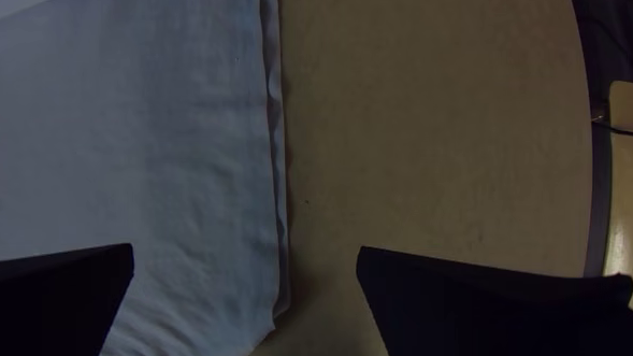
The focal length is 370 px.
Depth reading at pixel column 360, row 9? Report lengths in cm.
Approximately 25.1 centimetres.

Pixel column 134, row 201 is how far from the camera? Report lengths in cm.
Depth: 23.9 centimetres.

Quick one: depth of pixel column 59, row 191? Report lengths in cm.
Depth: 22.9 centimetres.

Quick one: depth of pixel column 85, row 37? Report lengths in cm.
It's roughly 22.2 centimetres from the lens.

